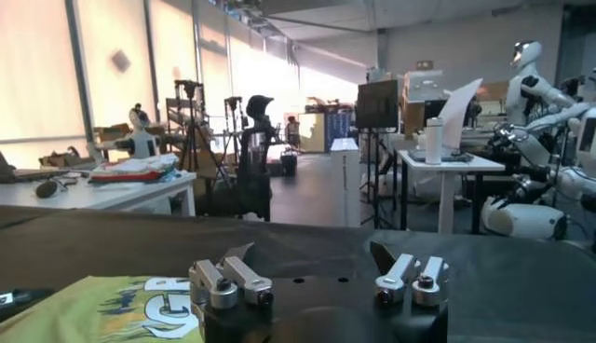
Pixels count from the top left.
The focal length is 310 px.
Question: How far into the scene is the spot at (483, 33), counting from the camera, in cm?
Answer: 627.3 cm

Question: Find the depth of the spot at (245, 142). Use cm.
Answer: 198.0 cm

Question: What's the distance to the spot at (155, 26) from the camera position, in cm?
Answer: 471.3 cm

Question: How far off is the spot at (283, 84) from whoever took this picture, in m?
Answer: 6.729 m

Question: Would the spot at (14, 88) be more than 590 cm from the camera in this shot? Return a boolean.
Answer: False

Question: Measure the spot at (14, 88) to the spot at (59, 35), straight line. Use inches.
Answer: 31.8 in

